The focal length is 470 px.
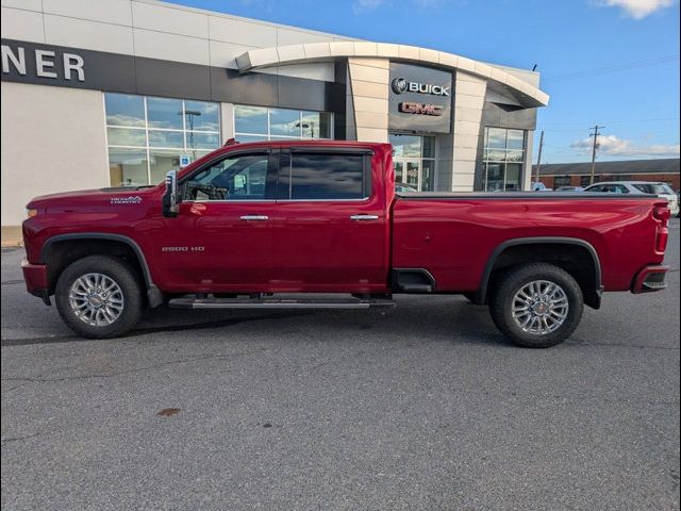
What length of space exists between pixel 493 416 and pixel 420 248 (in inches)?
72.2

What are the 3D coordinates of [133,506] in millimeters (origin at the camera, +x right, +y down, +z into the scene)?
(-1039, 1258, 2357)

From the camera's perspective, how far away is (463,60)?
21.2 m

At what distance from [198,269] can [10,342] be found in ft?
6.77

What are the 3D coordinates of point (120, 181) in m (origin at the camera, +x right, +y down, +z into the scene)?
(-7.60, -2.56, 16.25)

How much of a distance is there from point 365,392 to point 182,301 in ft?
7.33

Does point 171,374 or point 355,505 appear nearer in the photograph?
point 355,505

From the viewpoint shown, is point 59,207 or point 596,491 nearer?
point 596,491

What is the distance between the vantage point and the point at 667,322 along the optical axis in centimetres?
569

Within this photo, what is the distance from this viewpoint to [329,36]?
1944 cm

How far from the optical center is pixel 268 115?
1838 cm

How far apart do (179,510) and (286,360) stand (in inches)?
80.3

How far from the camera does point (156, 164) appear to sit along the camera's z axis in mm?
16719

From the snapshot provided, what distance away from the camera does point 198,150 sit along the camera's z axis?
17359 mm

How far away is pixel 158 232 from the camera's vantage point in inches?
184

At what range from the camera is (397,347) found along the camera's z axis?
4723mm

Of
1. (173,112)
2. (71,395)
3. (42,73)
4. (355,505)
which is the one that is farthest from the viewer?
(173,112)

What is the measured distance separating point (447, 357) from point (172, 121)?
1515 cm

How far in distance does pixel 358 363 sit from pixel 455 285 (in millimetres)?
1313

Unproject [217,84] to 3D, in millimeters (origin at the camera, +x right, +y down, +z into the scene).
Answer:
(-4424, -6148, 16906)

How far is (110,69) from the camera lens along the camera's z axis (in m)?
15.1

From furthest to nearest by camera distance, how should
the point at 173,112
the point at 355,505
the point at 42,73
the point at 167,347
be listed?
1. the point at 173,112
2. the point at 42,73
3. the point at 167,347
4. the point at 355,505

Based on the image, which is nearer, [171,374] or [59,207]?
[171,374]
